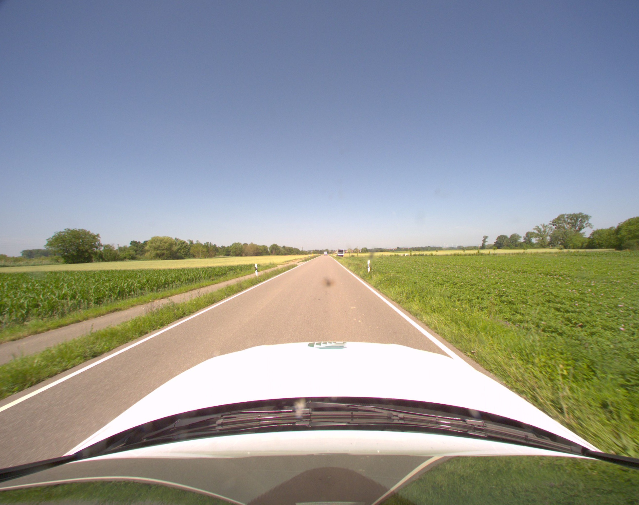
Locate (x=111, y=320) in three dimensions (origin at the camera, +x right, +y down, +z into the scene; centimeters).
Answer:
(-670, 217, 752)

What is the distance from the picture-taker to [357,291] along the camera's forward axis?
9.30 m

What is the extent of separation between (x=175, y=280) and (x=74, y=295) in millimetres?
5265

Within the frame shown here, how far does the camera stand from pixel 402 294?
749 cm

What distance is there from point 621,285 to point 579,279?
2132mm

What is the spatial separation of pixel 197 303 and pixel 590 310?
36.2 ft

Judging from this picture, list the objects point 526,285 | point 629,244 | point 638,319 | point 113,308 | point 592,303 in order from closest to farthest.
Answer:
point 638,319 < point 592,303 < point 113,308 < point 526,285 < point 629,244

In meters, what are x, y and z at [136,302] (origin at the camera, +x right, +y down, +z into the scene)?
(-7.89, 2.15, 10.07)

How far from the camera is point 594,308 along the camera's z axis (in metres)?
6.54

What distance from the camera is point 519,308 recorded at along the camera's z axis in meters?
6.39

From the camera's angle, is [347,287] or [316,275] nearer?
[347,287]

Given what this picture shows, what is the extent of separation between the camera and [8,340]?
592 centimetres

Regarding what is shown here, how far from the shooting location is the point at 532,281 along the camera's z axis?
12.1 meters

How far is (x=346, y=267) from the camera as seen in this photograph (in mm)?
24398

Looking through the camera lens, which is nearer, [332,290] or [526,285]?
[332,290]

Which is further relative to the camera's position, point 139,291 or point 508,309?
point 139,291

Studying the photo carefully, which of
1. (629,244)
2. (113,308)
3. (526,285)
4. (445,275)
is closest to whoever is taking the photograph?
(113,308)

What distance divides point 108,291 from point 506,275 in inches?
880

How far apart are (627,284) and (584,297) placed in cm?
734

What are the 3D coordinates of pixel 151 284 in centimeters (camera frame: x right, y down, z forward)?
(-911, 174, 1260)

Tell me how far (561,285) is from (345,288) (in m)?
9.72

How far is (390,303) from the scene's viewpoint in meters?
7.05

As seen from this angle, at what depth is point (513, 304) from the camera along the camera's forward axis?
298 inches
